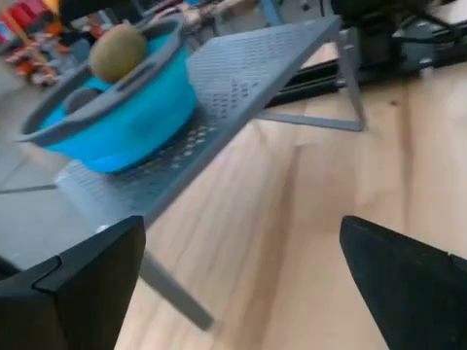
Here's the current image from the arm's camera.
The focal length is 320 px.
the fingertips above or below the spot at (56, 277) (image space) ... above
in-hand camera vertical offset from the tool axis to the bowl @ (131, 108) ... up by 0.9 inches
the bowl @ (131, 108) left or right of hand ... left
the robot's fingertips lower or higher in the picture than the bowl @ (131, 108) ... lower
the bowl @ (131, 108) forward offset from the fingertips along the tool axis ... 6.2 inches
